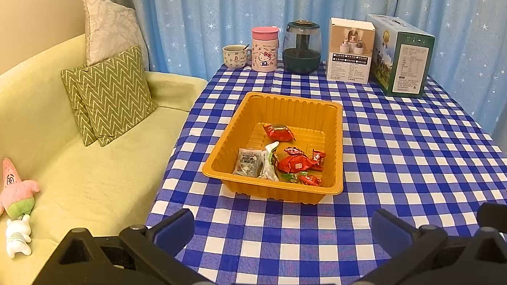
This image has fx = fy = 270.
<question>Let me know whether the orange plastic tray exceeds 10 centimeters in width.
A: No B: Yes</question>
<answer>B</answer>
<question>Would you say the small mug at x=235, y=53 or the orange plastic tray is farther from the camera?
A: the small mug B: the orange plastic tray</question>
<answer>A</answer>
